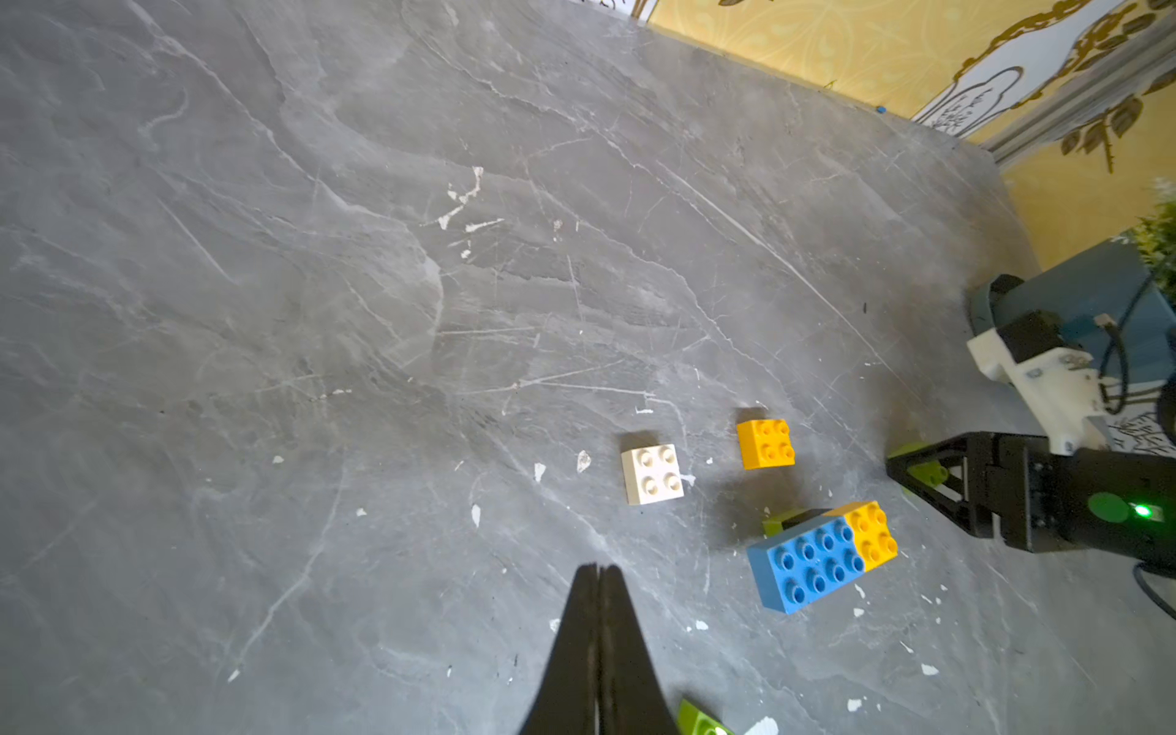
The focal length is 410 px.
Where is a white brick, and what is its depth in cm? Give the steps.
Position in the image: (652, 474)
Edge pixels: (625, 478), (679, 470)
Apparent span = sqrt((679 - 625)^2 + (478 - 470)^2) = 55 px
Actual span ≈ 3.6 cm
Depth = focal length * actual span / apparent span = 410 * 3.6 / 55 = 26.8 cm
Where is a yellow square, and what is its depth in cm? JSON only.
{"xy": [871, 533], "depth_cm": 25.3}
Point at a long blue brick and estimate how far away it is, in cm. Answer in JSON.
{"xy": [806, 562], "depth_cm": 23.1}
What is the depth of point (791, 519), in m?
0.287
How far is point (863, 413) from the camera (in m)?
0.362
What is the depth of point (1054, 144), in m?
0.592
